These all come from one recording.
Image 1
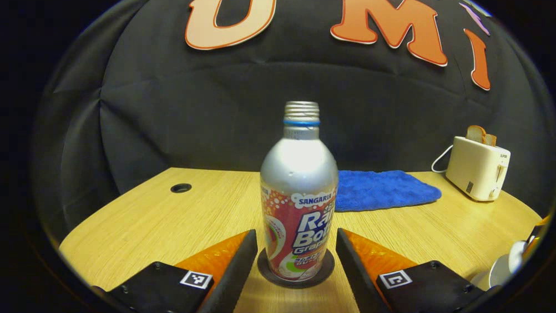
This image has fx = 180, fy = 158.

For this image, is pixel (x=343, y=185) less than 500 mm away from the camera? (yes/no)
yes

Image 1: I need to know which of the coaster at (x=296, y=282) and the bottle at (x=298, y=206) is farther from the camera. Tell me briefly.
I'd go with the coaster.

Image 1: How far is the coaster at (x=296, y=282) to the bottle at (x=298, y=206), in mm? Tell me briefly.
Roughly 121 mm in a straight line.

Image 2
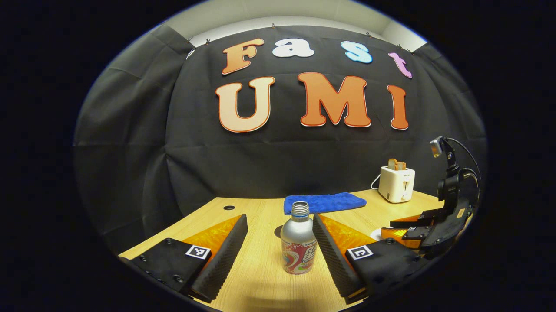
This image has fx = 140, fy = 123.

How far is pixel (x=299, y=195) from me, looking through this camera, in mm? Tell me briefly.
Pixel (x=299, y=195) sits about 622 mm away.

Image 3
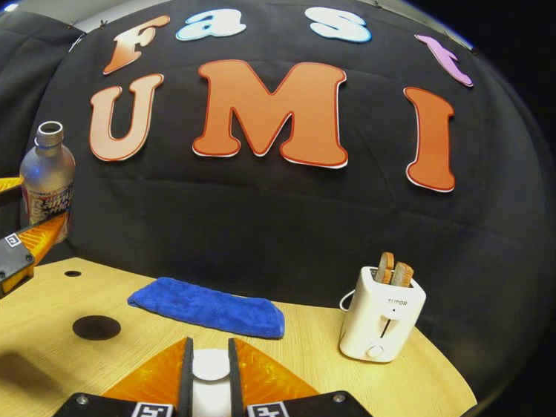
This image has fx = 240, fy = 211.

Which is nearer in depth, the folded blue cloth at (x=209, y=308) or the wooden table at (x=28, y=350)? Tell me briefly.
the wooden table

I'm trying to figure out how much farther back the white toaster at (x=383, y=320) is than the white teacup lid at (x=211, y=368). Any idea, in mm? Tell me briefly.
230 mm farther.

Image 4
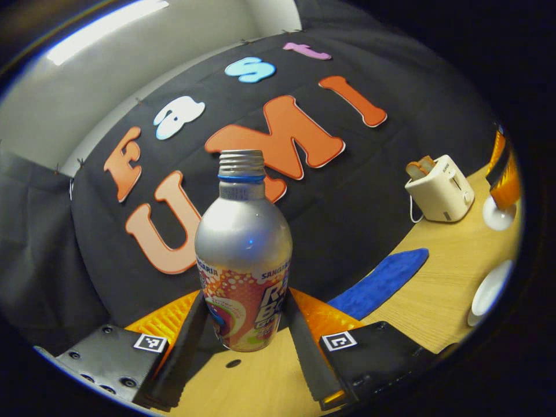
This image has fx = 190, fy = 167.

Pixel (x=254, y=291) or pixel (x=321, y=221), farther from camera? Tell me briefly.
That would be pixel (x=321, y=221).

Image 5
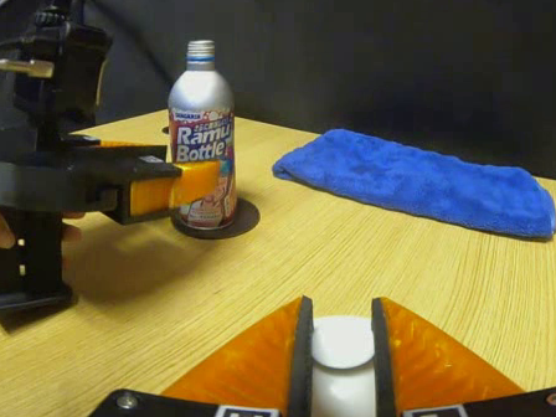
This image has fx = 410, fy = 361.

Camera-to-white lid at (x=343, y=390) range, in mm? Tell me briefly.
It's 113 mm away.

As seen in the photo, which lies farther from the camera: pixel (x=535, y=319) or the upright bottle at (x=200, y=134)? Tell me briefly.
The upright bottle at (x=200, y=134), it's more distant.

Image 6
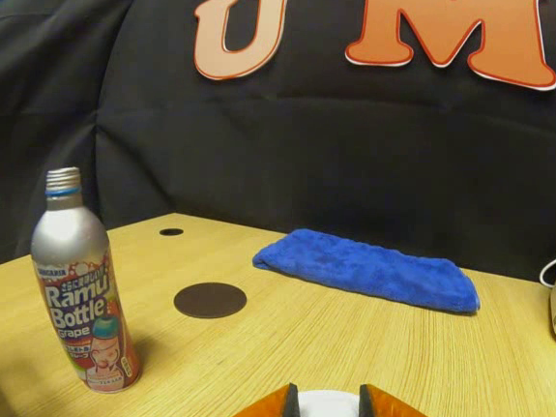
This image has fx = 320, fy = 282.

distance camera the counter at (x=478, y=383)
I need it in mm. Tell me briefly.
About 204 mm.

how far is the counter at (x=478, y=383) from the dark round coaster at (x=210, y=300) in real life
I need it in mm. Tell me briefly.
roughly 341 mm

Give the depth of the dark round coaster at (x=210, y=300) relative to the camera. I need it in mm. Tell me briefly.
I'd estimate 390 mm.

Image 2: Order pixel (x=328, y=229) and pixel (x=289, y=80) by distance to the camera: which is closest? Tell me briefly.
Pixel (x=328, y=229), it seems.

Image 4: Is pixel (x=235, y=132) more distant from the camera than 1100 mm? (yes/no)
no

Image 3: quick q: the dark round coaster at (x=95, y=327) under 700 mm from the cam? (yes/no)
yes

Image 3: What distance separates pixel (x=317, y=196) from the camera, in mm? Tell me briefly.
It's 545 mm away.

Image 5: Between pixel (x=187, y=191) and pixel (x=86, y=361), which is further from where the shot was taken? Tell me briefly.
The more distant is pixel (x=187, y=191).

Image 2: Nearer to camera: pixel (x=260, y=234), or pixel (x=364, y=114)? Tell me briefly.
Closer: pixel (x=260, y=234)

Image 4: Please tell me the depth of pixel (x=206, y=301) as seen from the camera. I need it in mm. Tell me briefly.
It's about 109 mm away.

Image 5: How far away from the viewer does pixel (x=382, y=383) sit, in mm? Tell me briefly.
Looks like 101 mm.

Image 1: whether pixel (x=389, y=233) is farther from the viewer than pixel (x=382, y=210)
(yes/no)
no

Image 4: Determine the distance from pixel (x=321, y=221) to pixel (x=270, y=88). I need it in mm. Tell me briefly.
That's roughly 620 mm.

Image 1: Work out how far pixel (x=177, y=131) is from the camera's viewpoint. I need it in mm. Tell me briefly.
Roughly 427 mm from the viewpoint.

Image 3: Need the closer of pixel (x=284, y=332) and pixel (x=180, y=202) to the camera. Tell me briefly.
Pixel (x=284, y=332) is closer to the camera.

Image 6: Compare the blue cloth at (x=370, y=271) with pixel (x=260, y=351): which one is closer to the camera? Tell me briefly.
Pixel (x=260, y=351) is closest.

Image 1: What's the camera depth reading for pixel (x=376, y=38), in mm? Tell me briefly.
Estimated at 293 mm.

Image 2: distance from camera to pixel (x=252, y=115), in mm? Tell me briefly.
Estimated at 576 mm.

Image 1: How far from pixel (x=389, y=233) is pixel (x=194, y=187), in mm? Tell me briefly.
Around 415 mm, point to point.

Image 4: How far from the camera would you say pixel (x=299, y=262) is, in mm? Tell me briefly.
478 mm or so.

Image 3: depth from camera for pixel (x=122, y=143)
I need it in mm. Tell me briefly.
603 mm.

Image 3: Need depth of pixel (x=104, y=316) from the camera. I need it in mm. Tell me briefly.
Approximately 339 mm.

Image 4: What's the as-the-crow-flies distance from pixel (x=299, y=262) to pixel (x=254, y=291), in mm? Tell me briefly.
approx 404 mm

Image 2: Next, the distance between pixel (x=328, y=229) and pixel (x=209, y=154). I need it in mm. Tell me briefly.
Just about 641 mm.

